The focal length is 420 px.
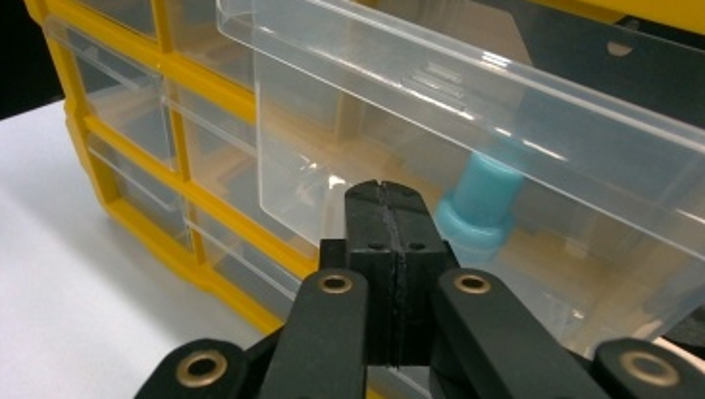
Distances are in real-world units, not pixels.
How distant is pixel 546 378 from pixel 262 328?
0.302 meters

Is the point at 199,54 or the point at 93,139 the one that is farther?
the point at 93,139

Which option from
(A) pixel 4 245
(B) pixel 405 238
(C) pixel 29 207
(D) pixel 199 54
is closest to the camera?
(B) pixel 405 238

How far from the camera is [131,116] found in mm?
291

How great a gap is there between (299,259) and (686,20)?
0.685ft

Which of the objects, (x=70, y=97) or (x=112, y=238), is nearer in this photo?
(x=70, y=97)

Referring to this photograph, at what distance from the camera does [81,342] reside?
0.320 metres

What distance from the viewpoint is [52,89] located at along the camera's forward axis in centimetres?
136.4

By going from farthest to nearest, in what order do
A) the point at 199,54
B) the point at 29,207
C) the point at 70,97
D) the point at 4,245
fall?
the point at 29,207, the point at 4,245, the point at 70,97, the point at 199,54

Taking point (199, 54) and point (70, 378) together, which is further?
point (70, 378)

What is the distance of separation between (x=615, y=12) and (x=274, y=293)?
0.886ft

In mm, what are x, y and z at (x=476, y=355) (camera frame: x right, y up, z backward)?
(18, -23, -62)

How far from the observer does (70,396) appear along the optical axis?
0.292m

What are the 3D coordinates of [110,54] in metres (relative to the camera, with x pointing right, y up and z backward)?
(-0.151, 0.090, -0.254)

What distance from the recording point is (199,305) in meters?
0.357

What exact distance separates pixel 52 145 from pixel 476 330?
0.566 meters

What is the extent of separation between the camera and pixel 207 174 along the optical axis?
0.276 meters

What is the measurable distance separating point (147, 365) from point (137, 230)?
12.2cm

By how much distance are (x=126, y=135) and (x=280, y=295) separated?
170 millimetres

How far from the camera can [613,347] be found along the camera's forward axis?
6.2 cm

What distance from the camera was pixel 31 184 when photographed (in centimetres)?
43.2

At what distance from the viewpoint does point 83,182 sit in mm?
444

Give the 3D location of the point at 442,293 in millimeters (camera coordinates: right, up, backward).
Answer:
(16, -17, -75)
